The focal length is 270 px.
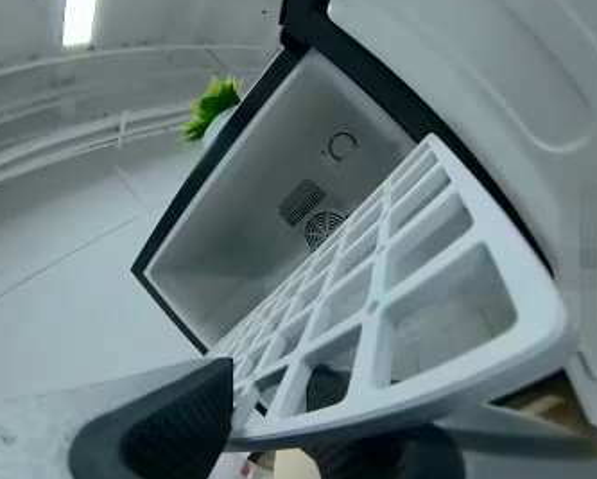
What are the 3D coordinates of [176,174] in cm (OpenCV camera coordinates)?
(-130.0, -69.3, 267.9)

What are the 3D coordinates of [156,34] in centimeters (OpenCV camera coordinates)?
(-154.7, -230.4, 234.4)

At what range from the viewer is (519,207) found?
0.146 metres

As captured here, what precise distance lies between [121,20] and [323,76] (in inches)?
122.00

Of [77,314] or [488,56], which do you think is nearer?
[488,56]

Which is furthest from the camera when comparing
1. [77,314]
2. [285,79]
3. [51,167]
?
[51,167]

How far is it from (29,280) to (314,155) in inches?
88.76

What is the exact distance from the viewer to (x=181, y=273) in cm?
41.6

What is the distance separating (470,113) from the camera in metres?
0.135

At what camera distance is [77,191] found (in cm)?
196.0

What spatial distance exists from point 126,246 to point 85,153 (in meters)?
1.131

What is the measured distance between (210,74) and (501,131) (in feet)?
12.690

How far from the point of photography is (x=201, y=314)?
0.398m

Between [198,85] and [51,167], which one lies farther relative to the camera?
[198,85]

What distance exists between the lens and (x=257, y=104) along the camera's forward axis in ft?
0.814

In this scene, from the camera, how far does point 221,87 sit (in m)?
0.401

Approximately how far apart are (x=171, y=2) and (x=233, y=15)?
3.407 feet

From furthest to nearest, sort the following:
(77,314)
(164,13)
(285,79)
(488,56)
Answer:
(164,13) → (77,314) → (285,79) → (488,56)

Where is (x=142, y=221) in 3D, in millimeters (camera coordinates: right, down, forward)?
(-1411, -158, 2221)

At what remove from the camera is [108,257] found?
1896 millimetres

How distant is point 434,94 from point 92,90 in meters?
2.909

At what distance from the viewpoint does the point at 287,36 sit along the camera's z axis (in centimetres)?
20.0
